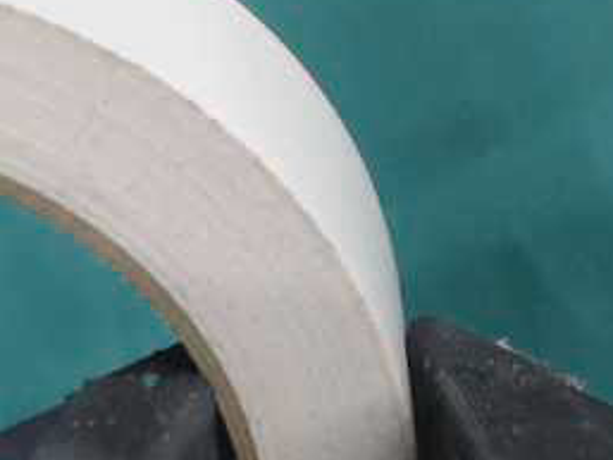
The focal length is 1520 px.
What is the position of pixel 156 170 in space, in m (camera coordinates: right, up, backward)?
(-0.012, 0.005, -0.121)

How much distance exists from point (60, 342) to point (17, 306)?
0.018 metres

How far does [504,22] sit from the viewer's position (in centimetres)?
38.9

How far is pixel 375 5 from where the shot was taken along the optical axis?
0.404 metres

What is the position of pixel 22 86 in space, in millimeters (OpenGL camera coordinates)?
(-22, 11, -118)

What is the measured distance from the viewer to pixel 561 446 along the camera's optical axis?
0.343 ft

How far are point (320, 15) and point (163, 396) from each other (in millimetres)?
298

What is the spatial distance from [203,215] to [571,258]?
0.245 metres

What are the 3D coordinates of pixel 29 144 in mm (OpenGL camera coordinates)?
(-22, 7, -120)

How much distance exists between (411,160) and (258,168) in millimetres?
262

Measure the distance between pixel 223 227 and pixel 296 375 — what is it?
0.049ft

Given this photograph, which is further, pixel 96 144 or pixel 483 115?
pixel 483 115

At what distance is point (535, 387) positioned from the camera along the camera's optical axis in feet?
0.395

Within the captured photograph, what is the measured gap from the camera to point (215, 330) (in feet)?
0.415

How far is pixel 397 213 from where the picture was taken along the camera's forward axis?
0.378 m

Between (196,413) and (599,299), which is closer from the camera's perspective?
(196,413)

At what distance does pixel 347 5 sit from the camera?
0.407 metres

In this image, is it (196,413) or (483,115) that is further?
(483,115)

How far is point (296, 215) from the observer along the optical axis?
0.405 feet

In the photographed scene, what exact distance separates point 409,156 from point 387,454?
10.01 inches

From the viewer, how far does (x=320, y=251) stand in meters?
0.125
